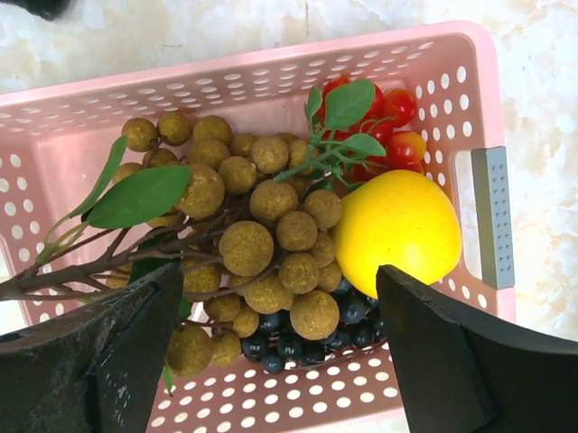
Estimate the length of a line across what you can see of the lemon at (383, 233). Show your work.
Physical size ≈ 7.0 cm
Edge pixels: (336, 245), (456, 216)
Size in pixels = √((456 − 336)² + (245 − 216)²) = 123 px
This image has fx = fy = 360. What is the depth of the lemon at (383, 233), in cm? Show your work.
Depth = focal length × physical size / size in pixels = 360 × 7.0 / 123 = 20.5 cm
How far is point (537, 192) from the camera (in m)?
0.28
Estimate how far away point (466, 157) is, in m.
0.24
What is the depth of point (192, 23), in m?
0.24
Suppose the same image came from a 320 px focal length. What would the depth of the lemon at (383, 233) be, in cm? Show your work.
Depth = focal length × physical size / size in pixels = 320 × 7.0 / 123 = 18.2 cm
